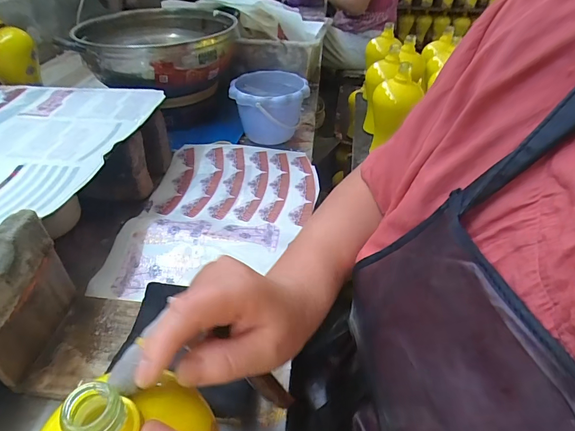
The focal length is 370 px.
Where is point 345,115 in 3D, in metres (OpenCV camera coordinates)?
(0.247, -0.435, 1.629)

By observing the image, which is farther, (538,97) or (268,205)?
(268,205)

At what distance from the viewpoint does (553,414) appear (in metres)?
0.18

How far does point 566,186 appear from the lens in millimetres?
189

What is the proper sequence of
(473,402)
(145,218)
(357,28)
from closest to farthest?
(473,402)
(145,218)
(357,28)

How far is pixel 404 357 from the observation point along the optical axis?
0.782 feet

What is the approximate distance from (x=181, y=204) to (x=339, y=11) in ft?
6.78

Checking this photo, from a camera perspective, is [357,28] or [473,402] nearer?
[473,402]

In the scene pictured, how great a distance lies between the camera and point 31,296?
1.140ft

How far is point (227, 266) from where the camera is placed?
0.759ft

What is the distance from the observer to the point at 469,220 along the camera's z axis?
0.750ft

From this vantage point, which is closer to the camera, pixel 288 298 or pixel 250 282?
pixel 250 282

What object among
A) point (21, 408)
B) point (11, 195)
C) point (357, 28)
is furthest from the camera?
point (357, 28)

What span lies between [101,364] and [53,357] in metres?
0.05

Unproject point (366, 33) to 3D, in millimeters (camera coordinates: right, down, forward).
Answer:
(421, -982, 2029)

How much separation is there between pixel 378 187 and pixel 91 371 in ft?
1.13

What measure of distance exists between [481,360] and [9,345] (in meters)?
0.39

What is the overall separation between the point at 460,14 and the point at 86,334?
282.8 centimetres

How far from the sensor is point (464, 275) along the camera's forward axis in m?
0.21

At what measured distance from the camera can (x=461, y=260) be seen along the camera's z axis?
21.5 centimetres

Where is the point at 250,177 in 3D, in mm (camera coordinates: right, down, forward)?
(-70, -71, 683)

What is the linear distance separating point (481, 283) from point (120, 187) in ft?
1.79

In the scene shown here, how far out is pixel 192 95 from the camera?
0.77 m
